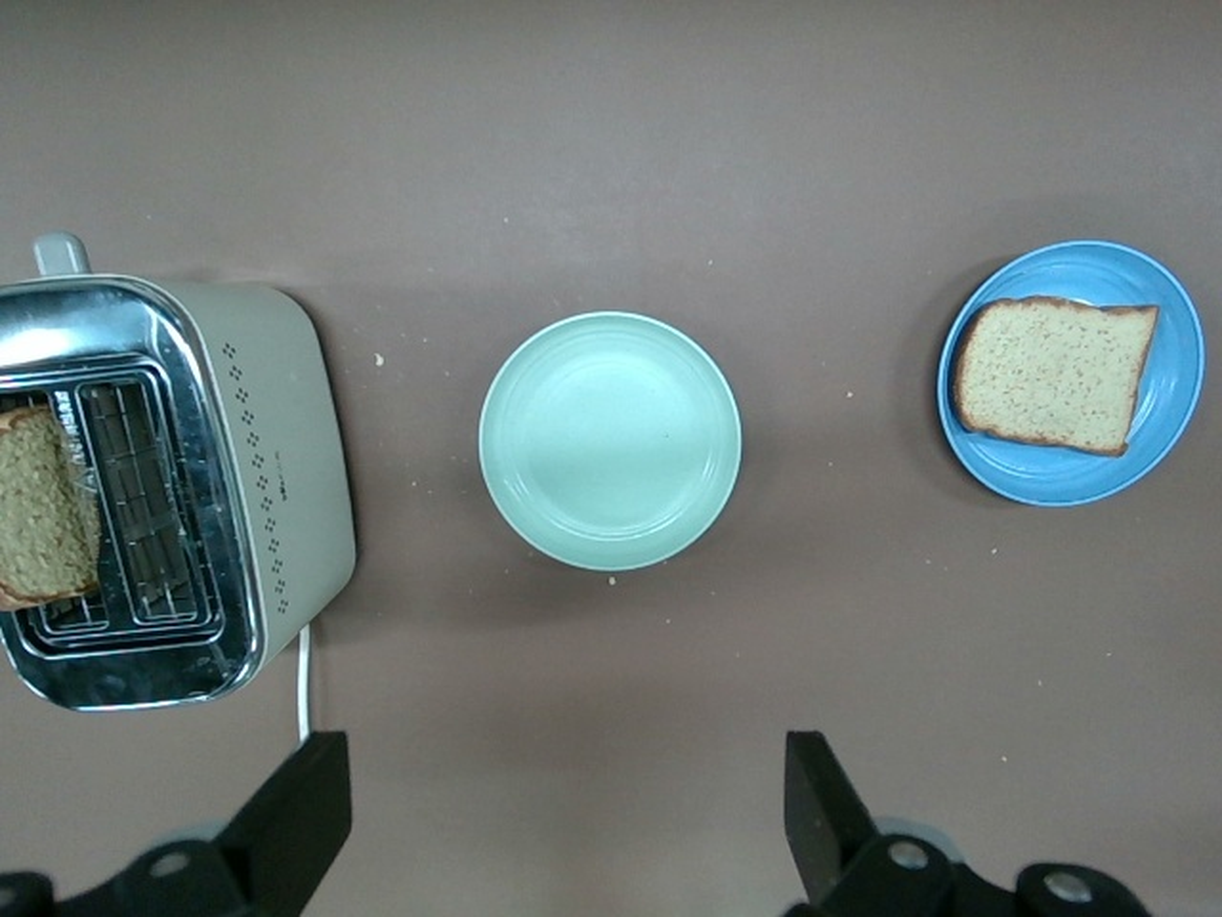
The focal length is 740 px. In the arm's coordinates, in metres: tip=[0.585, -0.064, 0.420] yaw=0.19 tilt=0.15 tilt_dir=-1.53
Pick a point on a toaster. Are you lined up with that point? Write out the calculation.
Toaster: pixel (188, 392)
Spot straight below the gripper: (615, 421)
Gap right in the picture ≈ -0.227 m
Gap up in the picture ≈ 0.050 m
Picture right, in the arm's axes = (cos(yaw), sin(yaw)) = (cos(0.19), sin(0.19)) = (0.982, 0.189)
Picture up, in the arm's axes = (-sin(yaw), cos(yaw)) = (-0.189, 0.982)
Move = gap right × picture right + gap up × picture up = -0.227 × (0.982, 0.189) + 0.050 × (-0.189, 0.982) = (-0.232, 0.006) m
Target = tip + move = (0.585, -0.064) + (-0.232, 0.006) = (0.353, -0.058) m
Distance to move = √((-0.232)² + 0.006²) = 0.232 m
Lined up (within 0.02 m)? 0.232 ≥ 0.02, so no
